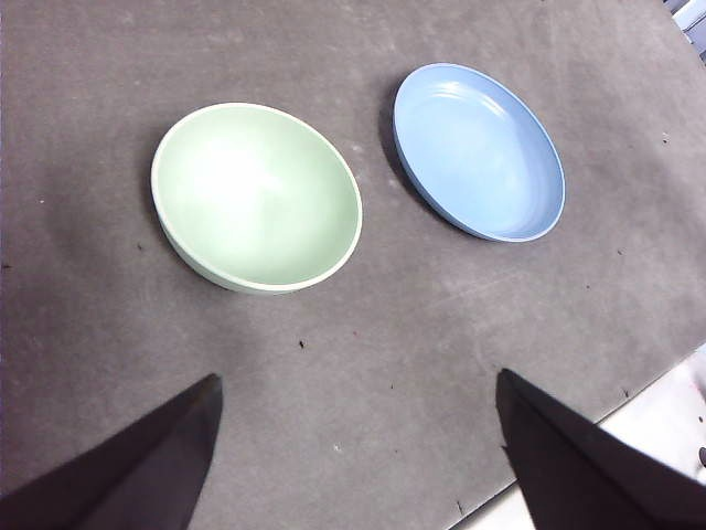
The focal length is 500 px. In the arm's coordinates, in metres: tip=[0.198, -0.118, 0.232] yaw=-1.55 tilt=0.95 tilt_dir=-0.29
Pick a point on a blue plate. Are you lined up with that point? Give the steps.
Blue plate: at (479, 157)
Going straight down, the gripper lands at: (221, 488)
Offset right in the image ≈ 0.213 m
Offset up in the image ≈ 0.314 m
Image right, in the arm's axes = (cos(yaw), sin(yaw)) = (cos(-1.55), sin(-1.55)) = (0.021, -1.000)
Image up, in the arm's axes = (-sin(yaw), cos(yaw)) = (1.000, 0.021)
Move = offset right × image right + offset up × image up = 0.213 × (0.021, -1.000) + 0.314 × (1.000, 0.021) = (0.318, -0.206) m
Goal = tip + move = (0.198, -0.118) + (0.318, -0.206) = (0.516, -0.324) m
Length of the move = √(0.318² + (-0.206)²) = 0.379 m
Lined up (within 0.02 m)? 0.379 ≥ 0.02, so no
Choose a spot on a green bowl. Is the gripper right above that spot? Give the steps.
Green bowl: at (256, 195)
Going straight down, the gripper lands at: (221, 488)
Offset right in the image ≈ -0.005 m (measured in the arm's xy plane; from this camera angle, the point appears right of the landing spot)
Offset up in the image ≈ 0.197 m
Image right, in the arm's axes = (cos(yaw), sin(yaw)) = (cos(-1.55), sin(-1.55)) = (0.021, -1.000)
Image up, in the arm's axes = (-sin(yaw), cos(yaw)) = (1.000, 0.021)
Move = offset right × image right + offset up × image up = -0.005 × (0.021, -1.000) + 0.197 × (1.000, 0.021) = (0.197, 0.009) m
Goal = tip + move = (0.198, -0.118) + (0.197, 0.009) = (0.395, -0.109) m
Length of the move = √(0.197² + 0.009²) = 0.197 m
Lined up (within 0.02 m)? 0.197 ≥ 0.02, so no
